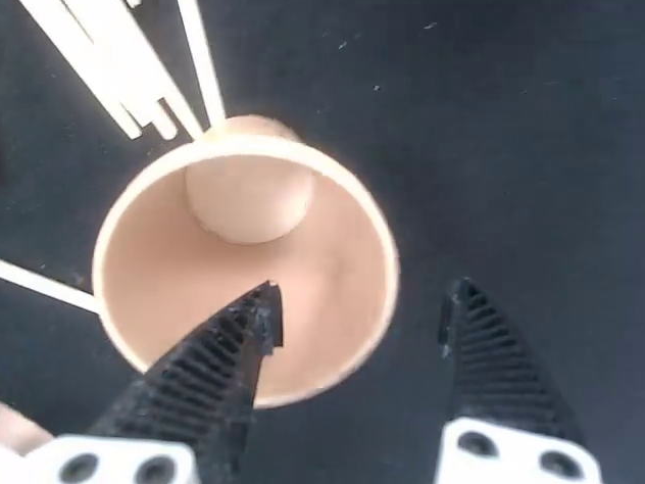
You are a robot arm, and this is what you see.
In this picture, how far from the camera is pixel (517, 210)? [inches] 9.0 inches
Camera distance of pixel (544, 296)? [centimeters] 24.8 centimeters
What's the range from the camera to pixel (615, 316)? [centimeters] 25.9 centimeters
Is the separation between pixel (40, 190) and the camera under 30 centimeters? yes
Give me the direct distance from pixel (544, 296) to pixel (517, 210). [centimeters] 5.3 centimeters
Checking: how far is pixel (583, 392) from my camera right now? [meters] 0.274 meters
